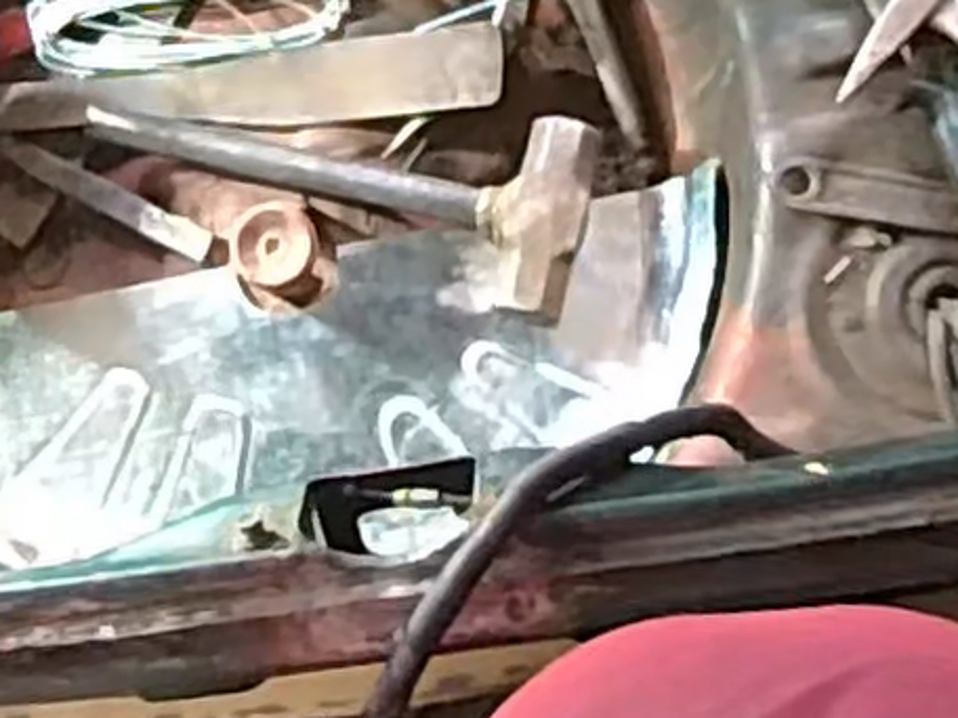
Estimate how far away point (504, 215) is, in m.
0.884
